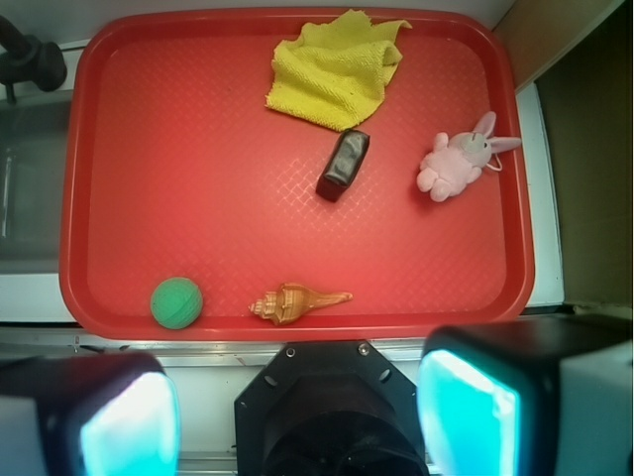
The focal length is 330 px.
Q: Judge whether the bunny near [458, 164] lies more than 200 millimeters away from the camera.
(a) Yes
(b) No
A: a
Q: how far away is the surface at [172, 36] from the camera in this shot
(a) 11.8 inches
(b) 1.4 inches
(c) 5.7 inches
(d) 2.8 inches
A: a
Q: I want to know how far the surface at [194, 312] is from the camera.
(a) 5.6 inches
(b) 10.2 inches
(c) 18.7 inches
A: b
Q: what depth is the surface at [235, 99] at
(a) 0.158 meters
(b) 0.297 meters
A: b
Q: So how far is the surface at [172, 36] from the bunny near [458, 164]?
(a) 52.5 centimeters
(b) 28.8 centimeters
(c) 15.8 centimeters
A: b
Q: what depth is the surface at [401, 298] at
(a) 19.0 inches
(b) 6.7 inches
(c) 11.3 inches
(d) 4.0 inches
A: c
